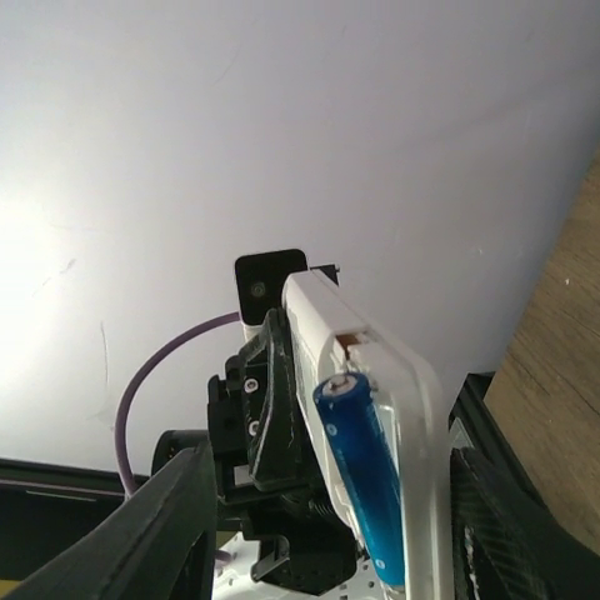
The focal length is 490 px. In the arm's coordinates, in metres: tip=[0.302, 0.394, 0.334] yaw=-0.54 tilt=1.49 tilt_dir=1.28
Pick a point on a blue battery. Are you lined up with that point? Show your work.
Blue battery: pixel (343, 399)
Spot straight below the gripper: (350, 476)
Offset right in the picture ~ 0.016 m
Offset up in the picture ~ 0.005 m
Picture right, in the arm's axes = (cos(yaw), sin(yaw)) = (cos(-0.54), sin(-0.54)) = (0.858, -0.514)
Picture up, in the arm's axes = (-sin(yaw), cos(yaw)) = (0.514, 0.858)
Move = offset right * picture right + offset up * picture up = 0.016 * (0.858, -0.514) + 0.005 * (0.514, 0.858) = (0.016, -0.004) m
New position = tip + move = (0.302, 0.394) + (0.016, -0.004) = (0.318, 0.390) m
Length of the move = sqrt(0.016**2 + (-0.004)**2) = 0.016 m
Lined up (within 0.02 m)? 0.016 < 0.02, so yes
